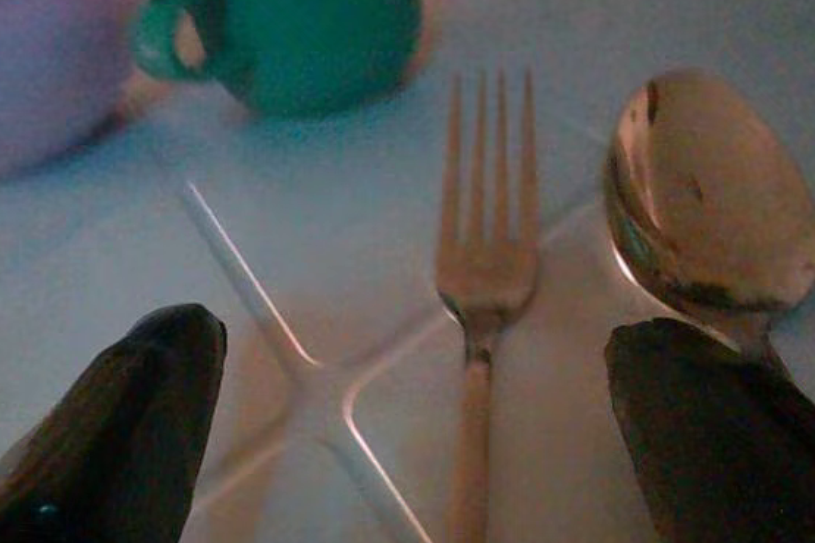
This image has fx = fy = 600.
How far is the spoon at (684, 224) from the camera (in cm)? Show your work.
Physical size ~ 3.9 cm
Edges: (631, 271), (780, 142)
Size in the image = sqrt((780 - 631)**2 + (271 - 142)**2) = 197 px
Distance from the camera = focal length * physical size / size in the image = 600 * 3.9 / 197 = 11.9 cm
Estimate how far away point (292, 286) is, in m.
0.142
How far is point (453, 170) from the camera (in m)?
0.161
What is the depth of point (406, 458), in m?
0.105
